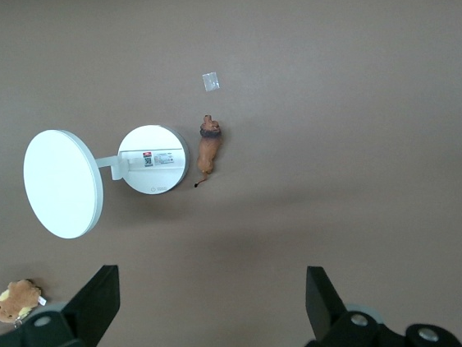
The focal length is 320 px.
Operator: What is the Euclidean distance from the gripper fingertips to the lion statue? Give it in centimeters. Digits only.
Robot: 34.9
